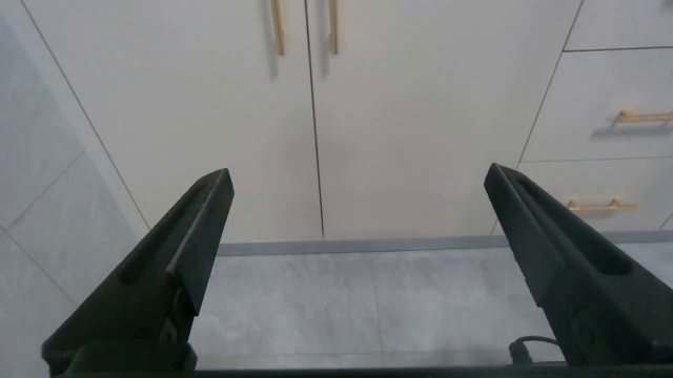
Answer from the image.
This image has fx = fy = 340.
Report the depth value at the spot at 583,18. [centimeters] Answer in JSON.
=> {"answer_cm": 52.4}
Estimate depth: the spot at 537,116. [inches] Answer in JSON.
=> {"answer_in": 25.2}
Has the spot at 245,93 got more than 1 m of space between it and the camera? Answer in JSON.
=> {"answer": false}
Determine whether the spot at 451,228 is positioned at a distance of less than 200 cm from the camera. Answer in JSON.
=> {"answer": true}
